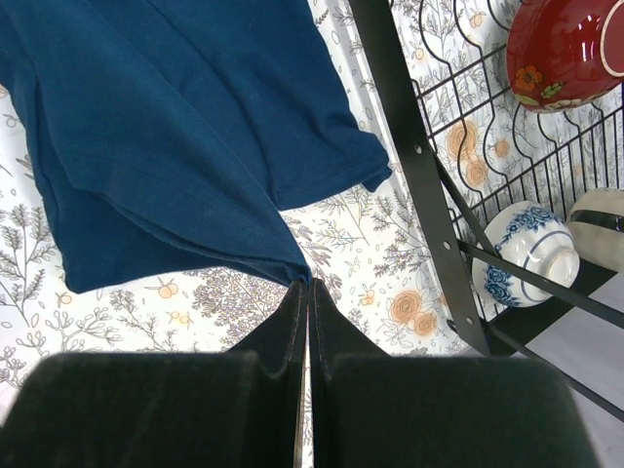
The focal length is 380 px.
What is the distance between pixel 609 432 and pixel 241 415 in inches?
19.00

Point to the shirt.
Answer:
(176,128)

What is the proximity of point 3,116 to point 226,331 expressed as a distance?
224mm

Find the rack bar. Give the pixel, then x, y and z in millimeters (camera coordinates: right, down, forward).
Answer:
(419, 166), at (87, -58, 309)

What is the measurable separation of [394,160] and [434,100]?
0.217ft

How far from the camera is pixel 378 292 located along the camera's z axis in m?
0.396

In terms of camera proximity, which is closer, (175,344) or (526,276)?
(526,276)

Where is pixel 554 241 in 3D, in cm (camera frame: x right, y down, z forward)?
(23.4, 0.3, 36.7)

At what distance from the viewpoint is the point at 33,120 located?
0.227 m

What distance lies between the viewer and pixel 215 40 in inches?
10.35

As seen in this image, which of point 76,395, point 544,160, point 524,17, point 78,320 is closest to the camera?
point 76,395

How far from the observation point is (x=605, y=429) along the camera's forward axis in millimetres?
373

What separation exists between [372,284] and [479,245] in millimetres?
114

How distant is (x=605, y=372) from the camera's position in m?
0.417

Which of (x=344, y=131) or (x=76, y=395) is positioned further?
(x=344, y=131)

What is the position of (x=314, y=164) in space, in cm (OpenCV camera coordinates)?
(0.2, -6.0, 31.0)

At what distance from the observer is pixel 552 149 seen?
0.405 metres

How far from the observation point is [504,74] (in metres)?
0.371

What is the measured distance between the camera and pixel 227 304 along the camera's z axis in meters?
0.335
